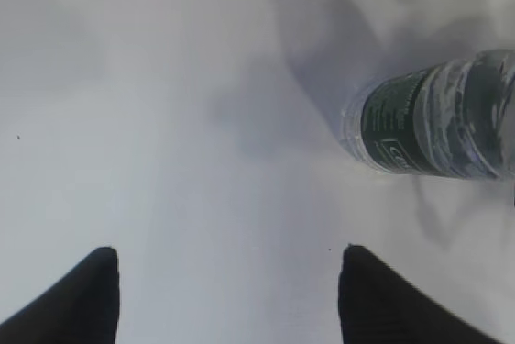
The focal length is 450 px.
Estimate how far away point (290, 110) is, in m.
0.28
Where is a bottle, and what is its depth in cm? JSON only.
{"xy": [440, 120], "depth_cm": 19.3}
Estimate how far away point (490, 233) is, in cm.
30.6
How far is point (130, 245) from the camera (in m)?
0.27
